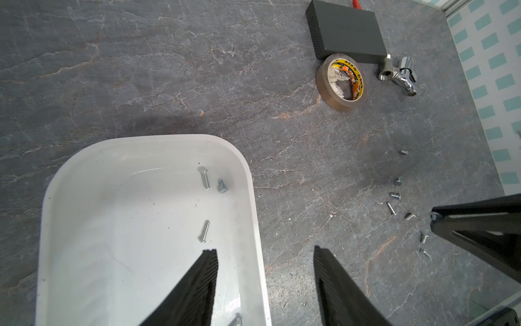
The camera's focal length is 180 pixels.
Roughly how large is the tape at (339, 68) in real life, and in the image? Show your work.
True size ≈ 9.7 cm
Opposite edges: (327, 56), (353, 108)
Size in pixels = √((353 - 327)² + (108 - 56)²) = 58 px
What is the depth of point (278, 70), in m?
0.308
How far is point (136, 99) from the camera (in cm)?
22.9
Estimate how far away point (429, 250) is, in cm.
33.2
